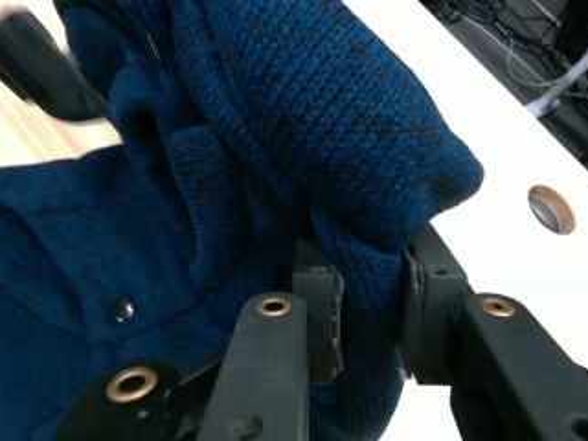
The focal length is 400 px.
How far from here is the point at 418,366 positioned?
3.00 inches

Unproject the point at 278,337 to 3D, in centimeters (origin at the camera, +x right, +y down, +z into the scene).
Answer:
(-0.2, 1.8, 6.3)

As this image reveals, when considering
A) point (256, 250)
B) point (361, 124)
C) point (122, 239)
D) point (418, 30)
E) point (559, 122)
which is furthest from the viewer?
point (559, 122)

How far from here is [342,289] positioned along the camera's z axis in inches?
3.25

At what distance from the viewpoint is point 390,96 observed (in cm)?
7.2

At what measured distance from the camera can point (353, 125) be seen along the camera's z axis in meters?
0.073

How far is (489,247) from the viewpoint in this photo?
28.9 centimetres

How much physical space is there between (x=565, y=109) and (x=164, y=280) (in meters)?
2.029

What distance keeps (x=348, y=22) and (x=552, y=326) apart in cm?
28.7

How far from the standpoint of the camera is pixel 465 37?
170.1cm

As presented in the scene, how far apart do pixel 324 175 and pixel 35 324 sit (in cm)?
17.5

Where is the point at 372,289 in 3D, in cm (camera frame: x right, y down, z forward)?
(1.6, 1.4, 8.2)

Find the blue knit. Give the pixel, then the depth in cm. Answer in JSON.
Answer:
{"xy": [335, 157], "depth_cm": 7.5}

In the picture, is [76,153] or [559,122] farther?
[559,122]

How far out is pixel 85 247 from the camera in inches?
8.24

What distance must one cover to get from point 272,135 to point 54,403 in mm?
166

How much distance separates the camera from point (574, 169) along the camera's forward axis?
365 millimetres

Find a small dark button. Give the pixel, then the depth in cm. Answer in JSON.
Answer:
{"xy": [122, 309], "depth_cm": 20.0}

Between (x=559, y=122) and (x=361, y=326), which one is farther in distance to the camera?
(x=559, y=122)
